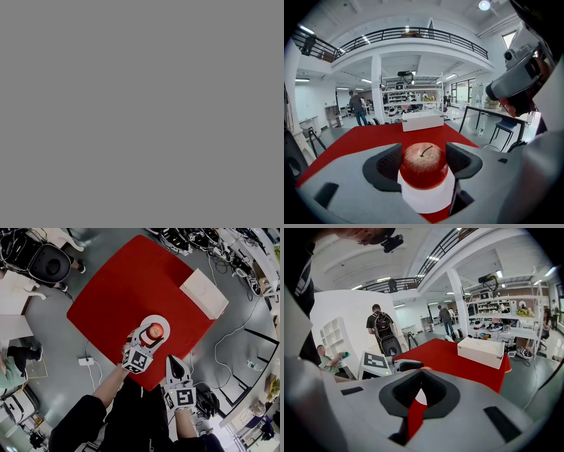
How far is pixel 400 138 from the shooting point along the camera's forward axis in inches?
11.78

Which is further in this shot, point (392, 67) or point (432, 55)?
point (392, 67)

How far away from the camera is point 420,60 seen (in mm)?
2348

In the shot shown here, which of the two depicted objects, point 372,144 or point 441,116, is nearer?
point 372,144

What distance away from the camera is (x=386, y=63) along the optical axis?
253.8cm

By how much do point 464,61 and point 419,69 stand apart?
2537 millimetres

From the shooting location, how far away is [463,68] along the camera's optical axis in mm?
3403

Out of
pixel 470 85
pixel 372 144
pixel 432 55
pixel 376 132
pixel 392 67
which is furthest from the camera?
pixel 470 85

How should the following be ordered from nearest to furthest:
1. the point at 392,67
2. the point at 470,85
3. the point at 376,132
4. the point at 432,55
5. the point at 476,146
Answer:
the point at 476,146
the point at 376,132
the point at 432,55
the point at 392,67
the point at 470,85

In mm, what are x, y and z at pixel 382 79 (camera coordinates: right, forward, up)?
(-1339, 1788, 1026)

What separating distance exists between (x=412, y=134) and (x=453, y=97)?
6.358m

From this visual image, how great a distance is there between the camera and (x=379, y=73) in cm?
165.6

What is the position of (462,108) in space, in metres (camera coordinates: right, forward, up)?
(3.253, 5.096, 0.262)

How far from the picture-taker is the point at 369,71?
2845mm

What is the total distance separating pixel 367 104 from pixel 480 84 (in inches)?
348.84

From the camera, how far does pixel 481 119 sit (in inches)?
88.12

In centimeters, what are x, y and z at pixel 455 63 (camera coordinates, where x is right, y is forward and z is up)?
(167.2, 284.8, 252.9)

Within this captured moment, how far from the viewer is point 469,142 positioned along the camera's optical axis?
0.236 metres

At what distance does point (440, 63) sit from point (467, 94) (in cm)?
354.6

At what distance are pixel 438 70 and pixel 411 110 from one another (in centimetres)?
341.3

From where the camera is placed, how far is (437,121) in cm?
38.8

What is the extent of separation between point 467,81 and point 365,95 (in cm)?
944.1

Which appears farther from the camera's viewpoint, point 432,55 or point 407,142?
point 432,55
